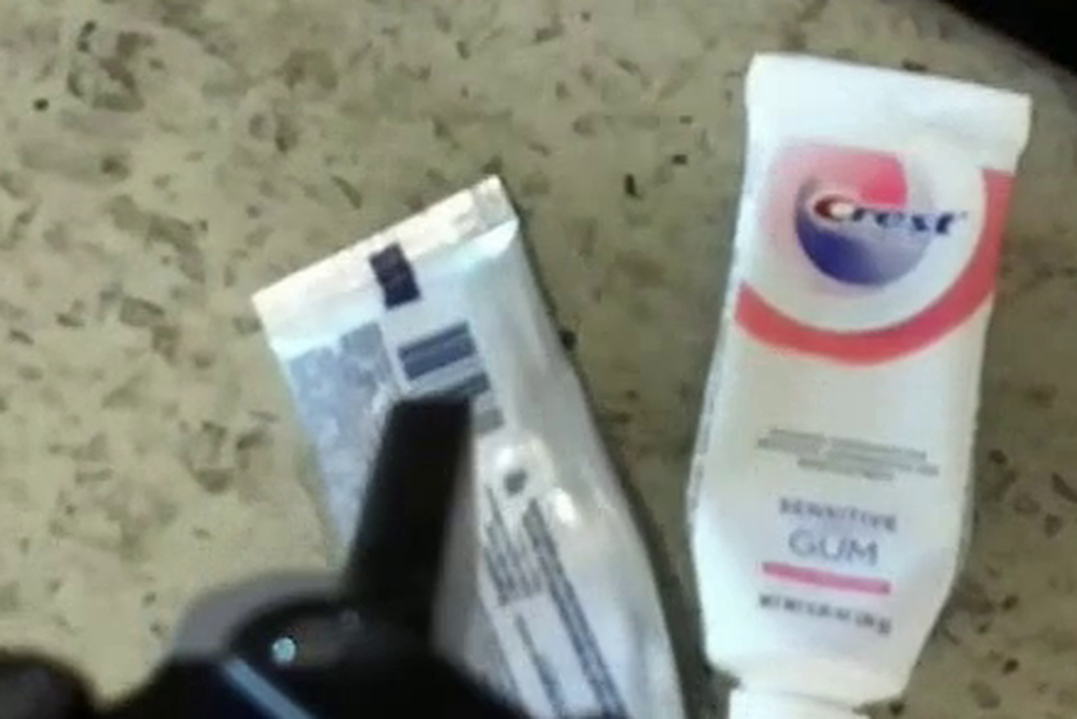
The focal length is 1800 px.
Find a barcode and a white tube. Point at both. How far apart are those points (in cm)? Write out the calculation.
Barcode: pixel (420, 354), depth ≈ 23.7 cm
White tube: pixel (879, 150), depth ≈ 23.7 cm
Difference in the image plane ≈ 6.6 cm
Depth difference = 23.7 - 23.7 = 0.0 cm
Straight-line distance = √(difference in the image plane² + depth difference²) = √(6.6² + 0.0²) = 6.6 cm
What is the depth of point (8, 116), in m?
0.250
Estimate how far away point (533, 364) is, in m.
0.238
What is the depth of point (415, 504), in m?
0.135
